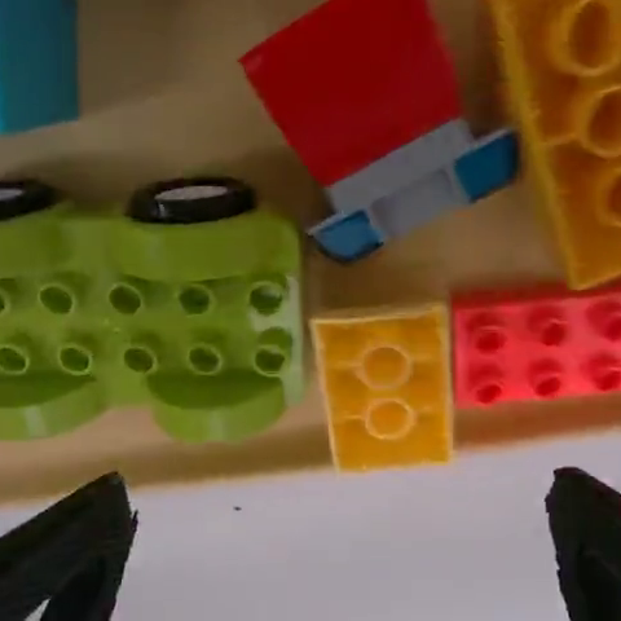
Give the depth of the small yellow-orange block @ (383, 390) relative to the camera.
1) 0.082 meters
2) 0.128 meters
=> 2
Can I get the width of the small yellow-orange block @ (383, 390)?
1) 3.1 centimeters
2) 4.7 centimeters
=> 1
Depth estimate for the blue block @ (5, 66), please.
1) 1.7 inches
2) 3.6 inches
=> 2
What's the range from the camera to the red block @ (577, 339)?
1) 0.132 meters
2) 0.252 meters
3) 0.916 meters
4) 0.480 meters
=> 1
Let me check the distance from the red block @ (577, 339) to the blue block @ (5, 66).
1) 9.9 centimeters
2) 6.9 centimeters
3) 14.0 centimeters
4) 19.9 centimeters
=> 3
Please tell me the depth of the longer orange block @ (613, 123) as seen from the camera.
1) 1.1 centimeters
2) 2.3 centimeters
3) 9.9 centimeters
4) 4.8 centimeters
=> 3
